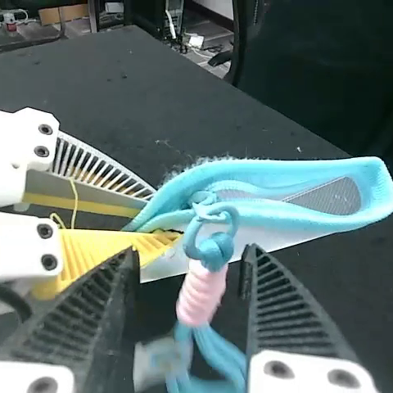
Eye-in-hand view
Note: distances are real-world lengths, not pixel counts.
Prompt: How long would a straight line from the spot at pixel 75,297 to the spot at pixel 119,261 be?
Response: Roughly 2.3 cm.

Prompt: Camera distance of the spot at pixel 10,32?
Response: Roughly 199.0 cm.

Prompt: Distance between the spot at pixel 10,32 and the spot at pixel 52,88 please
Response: Roughly 186.6 cm.

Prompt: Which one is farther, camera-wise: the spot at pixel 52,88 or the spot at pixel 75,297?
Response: The spot at pixel 52,88.

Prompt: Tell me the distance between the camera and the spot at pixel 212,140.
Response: Roughly 45.7 cm.

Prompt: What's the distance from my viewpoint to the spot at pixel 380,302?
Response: Roughly 33.9 cm.

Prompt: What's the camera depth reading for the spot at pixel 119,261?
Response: Roughly 12.4 cm.

